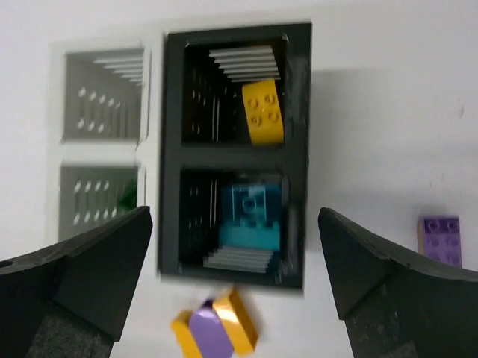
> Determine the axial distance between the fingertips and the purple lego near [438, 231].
Around 5.9 centimeters forward.
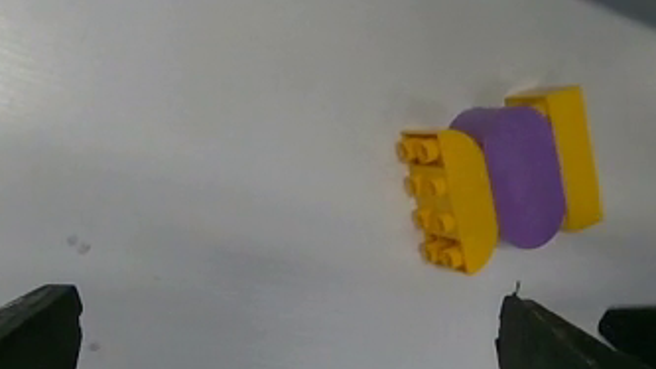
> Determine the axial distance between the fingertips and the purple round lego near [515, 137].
Around 15.6 centimeters forward.
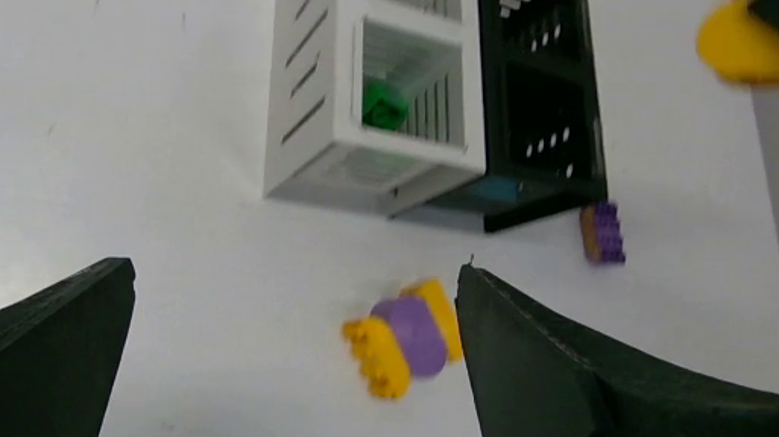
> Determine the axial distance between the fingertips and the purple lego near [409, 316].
Around 13.8 centimeters forward.
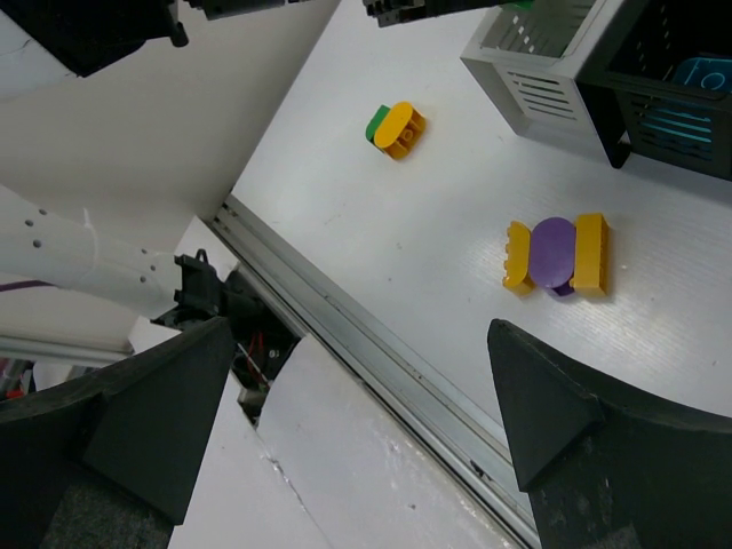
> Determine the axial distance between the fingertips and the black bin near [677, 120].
Around 18.2 centimeters forward.
